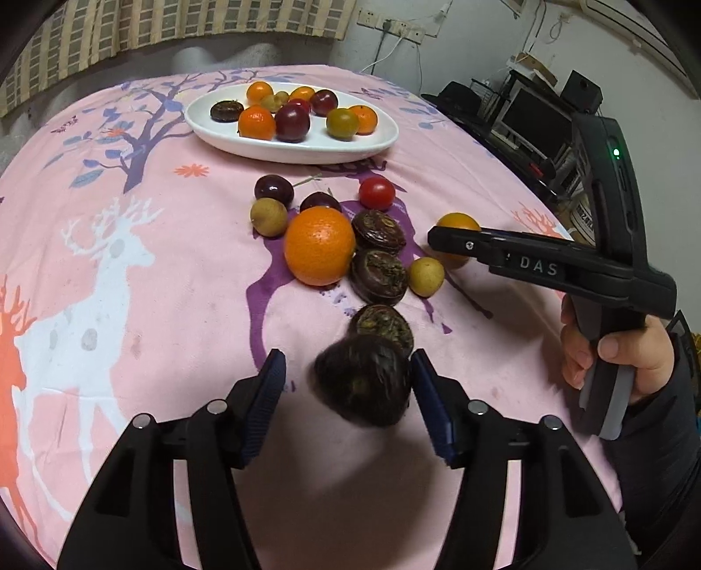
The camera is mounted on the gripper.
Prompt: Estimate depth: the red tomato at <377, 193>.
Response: ~0.213 m

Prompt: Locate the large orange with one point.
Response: <319, 246>

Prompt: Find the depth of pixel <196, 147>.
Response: ~0.224 m

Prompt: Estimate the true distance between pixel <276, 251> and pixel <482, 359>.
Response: ~0.157 m

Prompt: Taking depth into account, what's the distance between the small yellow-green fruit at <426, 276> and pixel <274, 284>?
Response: ~0.094 m

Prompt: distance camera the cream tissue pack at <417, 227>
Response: cream tissue pack not visible

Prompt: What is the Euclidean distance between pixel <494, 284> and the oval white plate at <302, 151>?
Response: ~0.199 m

